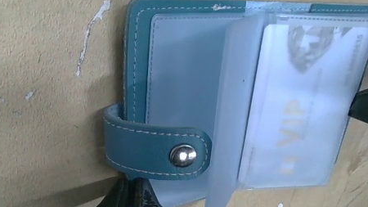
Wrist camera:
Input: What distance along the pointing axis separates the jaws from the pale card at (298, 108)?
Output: In the gripper's forward direction, the gap from the tips to the pale card at (298, 108) measures 40 millimetres.
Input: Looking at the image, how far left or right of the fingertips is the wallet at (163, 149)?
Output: To be in line with the wallet at (163, 149), the fingertips should slide 13 millimetres to the right.
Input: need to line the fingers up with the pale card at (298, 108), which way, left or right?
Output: From the hand's current position, the pale card at (298, 108) is to the right.
